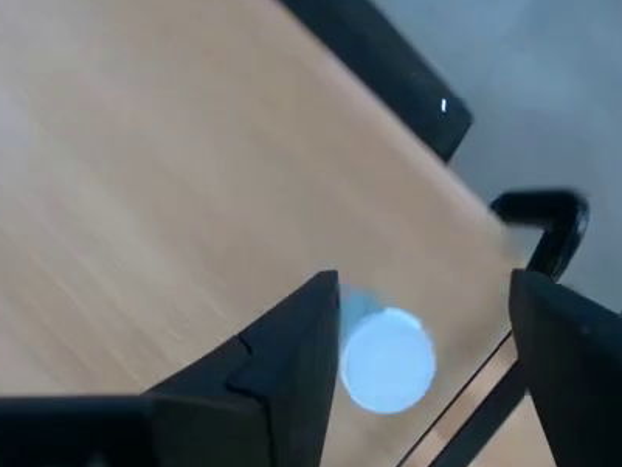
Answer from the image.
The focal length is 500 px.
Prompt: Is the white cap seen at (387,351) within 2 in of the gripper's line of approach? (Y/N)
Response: Y

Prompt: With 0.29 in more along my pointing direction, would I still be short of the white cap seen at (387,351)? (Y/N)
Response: Y

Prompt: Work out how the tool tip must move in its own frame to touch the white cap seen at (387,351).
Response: 0.4 in to the left; 1.2 in down; 0.7 in forward

